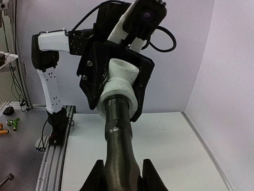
1. what's the real distance the spot at pixel 135,89 to the white plastic elbow fitting located at 118,85
Report lengths in centimeters.
3.0
2. Determine whether the matte black faucet located at 118,146 is positioned at a distance of less than 3 cm from the camera. Answer yes or no.
No
3. Where along the depth axis is the spot at pixel 206,40, counting from the camera? Report lengths in centimeters.
68.5
